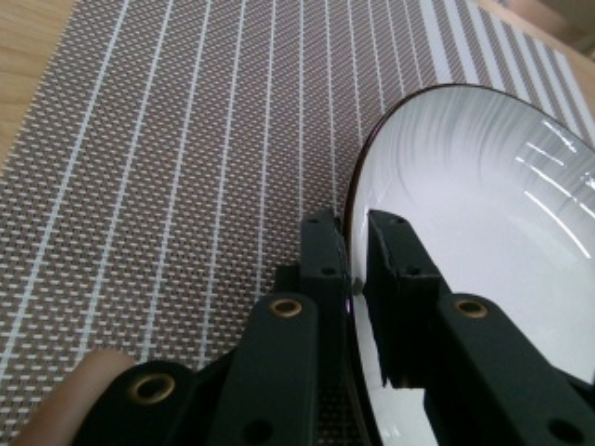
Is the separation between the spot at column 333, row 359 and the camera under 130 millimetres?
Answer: yes
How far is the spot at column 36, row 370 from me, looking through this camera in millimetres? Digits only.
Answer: 83
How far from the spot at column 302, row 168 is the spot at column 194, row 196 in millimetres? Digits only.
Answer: 39
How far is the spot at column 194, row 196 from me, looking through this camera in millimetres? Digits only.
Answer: 115
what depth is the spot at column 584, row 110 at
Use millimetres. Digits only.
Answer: 272
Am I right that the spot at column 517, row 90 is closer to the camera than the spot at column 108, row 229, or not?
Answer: no
